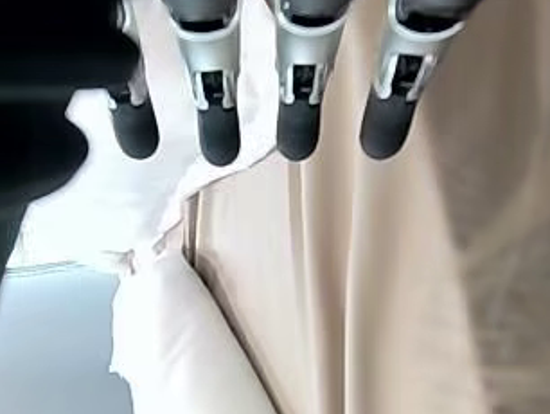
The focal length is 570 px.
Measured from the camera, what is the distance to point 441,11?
4.26 inches

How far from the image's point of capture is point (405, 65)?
13.5 centimetres

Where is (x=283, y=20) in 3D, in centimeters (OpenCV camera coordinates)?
(0.1, -4.2, 13.2)

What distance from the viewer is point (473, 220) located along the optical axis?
266 millimetres

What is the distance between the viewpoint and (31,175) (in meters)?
0.060

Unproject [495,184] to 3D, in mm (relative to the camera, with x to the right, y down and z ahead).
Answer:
(97, -9, 270)

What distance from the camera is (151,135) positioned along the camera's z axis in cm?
17.9

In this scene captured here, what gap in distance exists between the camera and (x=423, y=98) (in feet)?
0.912

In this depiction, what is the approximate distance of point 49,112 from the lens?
6.2cm

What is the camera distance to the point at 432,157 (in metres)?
0.275

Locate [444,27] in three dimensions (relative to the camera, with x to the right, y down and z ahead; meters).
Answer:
(0.032, -0.034, 0.117)

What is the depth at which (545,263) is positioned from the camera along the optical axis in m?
0.264
